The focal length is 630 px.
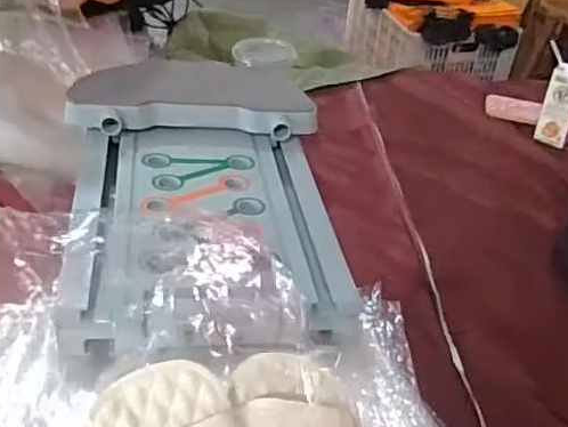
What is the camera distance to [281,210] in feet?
2.57

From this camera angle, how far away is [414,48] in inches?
96.92

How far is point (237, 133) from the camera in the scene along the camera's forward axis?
36.25 inches

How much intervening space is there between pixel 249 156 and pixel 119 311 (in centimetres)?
32.9

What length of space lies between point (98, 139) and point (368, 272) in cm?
40.6

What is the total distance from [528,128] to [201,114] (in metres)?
0.67

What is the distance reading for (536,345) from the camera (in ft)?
2.31

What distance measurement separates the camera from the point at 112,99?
887 mm

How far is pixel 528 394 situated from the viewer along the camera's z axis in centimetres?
65.3

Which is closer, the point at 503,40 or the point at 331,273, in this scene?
the point at 331,273

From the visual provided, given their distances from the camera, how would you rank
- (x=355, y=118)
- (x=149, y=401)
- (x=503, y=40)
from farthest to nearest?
(x=503, y=40), (x=355, y=118), (x=149, y=401)

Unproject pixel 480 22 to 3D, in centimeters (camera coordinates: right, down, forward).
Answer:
(80.5, -77.7, 263.8)

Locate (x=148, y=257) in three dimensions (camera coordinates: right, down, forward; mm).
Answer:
(-143, 47, 674)

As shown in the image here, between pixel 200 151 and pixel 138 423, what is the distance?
21.45 inches

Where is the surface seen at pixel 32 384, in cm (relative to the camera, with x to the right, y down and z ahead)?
(-23.3, 15.8, 58.2)

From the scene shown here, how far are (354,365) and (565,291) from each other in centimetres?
34.0

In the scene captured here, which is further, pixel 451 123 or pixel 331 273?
pixel 451 123

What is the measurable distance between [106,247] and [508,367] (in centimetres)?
45.6

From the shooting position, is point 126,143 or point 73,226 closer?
point 73,226

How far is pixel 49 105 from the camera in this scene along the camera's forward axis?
39.35 inches

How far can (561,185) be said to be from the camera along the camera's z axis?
3.451ft

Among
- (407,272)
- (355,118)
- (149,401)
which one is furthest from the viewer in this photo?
(355,118)

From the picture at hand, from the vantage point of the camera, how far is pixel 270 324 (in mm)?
473
